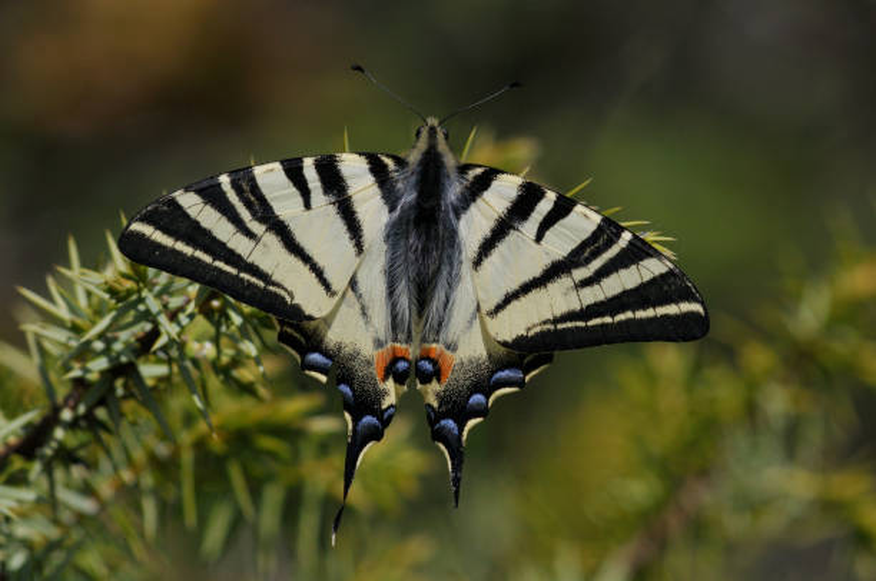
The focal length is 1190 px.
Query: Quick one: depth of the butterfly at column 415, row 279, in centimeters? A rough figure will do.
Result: 15
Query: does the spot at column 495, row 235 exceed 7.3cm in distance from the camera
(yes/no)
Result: Yes
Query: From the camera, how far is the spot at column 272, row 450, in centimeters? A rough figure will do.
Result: 13
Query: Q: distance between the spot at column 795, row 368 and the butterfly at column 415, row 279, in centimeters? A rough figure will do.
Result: 5
